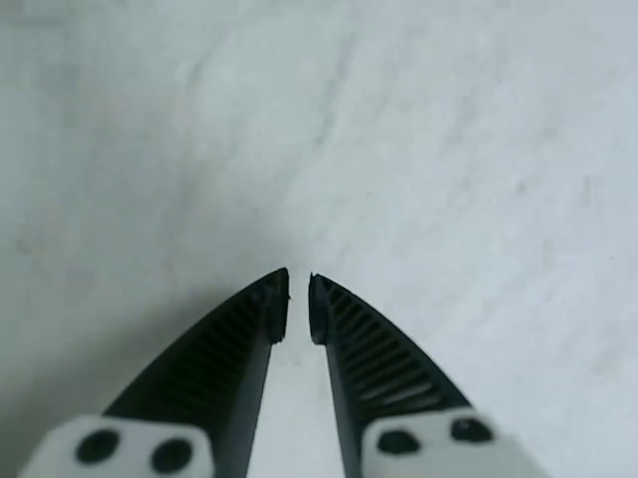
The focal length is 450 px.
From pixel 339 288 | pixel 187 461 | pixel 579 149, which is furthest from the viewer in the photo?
pixel 579 149

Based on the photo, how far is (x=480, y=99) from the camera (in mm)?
168

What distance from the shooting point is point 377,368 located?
0.098 metres

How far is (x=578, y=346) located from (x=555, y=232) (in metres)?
0.041

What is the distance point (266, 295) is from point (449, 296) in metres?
0.068

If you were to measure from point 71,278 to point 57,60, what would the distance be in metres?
0.068

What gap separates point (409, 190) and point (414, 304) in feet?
0.129

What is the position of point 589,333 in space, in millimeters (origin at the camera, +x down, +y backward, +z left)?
(34, -163, -95)

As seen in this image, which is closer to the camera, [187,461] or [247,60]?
[187,461]

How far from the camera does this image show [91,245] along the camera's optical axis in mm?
136

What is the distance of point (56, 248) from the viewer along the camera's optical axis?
0.135 metres

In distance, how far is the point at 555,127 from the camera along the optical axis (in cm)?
17.3

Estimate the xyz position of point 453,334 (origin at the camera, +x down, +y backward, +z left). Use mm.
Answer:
(32, -153, -43)

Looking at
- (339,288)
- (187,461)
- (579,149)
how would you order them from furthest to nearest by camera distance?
(579,149), (339,288), (187,461)

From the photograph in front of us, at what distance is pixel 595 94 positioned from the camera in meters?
0.178

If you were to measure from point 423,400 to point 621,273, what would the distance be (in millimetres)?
123

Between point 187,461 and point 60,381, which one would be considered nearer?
point 187,461

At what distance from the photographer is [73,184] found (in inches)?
5.43

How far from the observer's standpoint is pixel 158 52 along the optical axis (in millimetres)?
147

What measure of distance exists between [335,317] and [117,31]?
11.6cm

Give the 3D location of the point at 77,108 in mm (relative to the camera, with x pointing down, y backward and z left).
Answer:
(-41, -140, 78)

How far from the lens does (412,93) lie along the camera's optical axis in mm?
164
